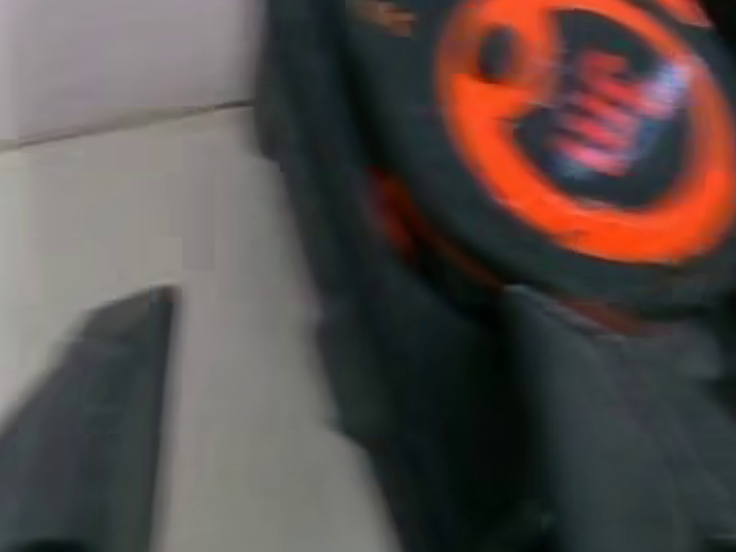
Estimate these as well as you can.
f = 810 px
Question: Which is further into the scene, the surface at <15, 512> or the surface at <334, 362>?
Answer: surface at <334, 362>

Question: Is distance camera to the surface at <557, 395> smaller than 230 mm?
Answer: Yes

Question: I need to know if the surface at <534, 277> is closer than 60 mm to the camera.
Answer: No

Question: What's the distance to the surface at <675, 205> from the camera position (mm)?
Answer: 122

